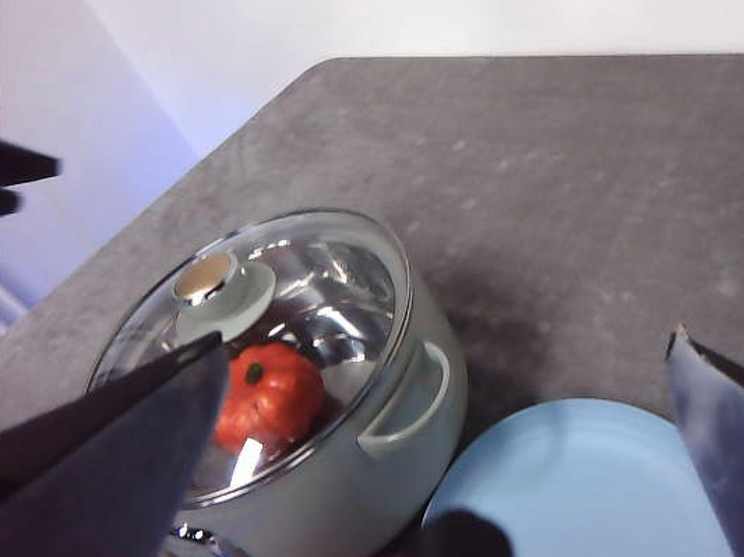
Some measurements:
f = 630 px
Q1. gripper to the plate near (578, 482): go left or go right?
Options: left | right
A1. right

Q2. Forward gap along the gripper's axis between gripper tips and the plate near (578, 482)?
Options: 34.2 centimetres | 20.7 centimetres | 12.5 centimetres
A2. 20.7 centimetres

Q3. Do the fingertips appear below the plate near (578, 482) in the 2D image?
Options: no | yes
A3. no

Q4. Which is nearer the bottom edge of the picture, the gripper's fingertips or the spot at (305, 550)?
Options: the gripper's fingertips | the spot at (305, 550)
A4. the spot at (305, 550)

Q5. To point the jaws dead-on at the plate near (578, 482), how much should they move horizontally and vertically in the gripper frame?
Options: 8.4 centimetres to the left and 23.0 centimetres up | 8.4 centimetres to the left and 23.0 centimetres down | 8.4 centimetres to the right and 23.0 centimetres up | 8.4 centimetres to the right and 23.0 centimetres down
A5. 8.4 centimetres to the right and 23.0 centimetres down

